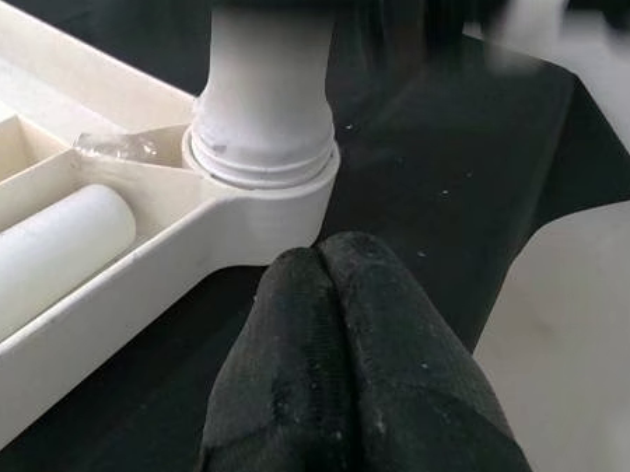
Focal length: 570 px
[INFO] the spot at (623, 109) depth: 41.4 centimeters
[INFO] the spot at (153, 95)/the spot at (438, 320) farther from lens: the spot at (153, 95)
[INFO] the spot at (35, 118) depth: 27.0 centimeters
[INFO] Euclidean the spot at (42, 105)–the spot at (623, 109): 38.7 centimeters
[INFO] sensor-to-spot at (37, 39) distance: 28.3 centimeters
